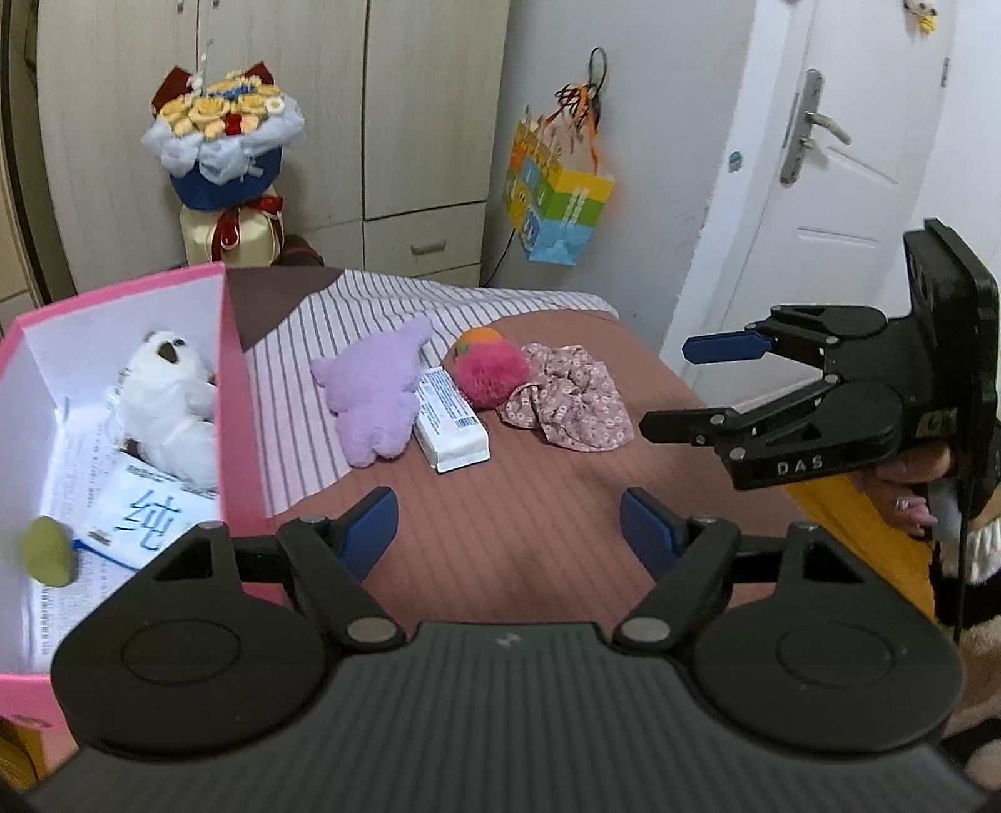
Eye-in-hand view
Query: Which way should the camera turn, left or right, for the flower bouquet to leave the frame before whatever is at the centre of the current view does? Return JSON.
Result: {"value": "right"}
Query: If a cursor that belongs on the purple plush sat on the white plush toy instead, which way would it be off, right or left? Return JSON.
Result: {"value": "left"}
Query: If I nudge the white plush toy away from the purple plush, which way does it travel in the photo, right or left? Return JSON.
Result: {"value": "left"}
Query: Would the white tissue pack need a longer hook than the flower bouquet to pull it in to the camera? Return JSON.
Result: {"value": "no"}
